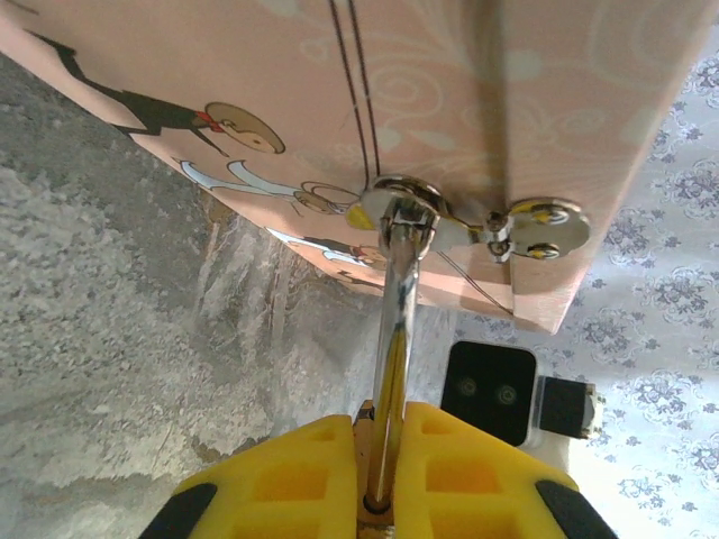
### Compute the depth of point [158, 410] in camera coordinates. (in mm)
103 mm

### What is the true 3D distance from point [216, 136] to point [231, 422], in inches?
3.6 in

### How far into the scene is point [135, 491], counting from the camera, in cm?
10.0 cm

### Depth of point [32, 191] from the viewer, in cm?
7.0 cm

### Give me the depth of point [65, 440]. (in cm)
8.2 cm

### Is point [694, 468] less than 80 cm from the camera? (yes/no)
Yes

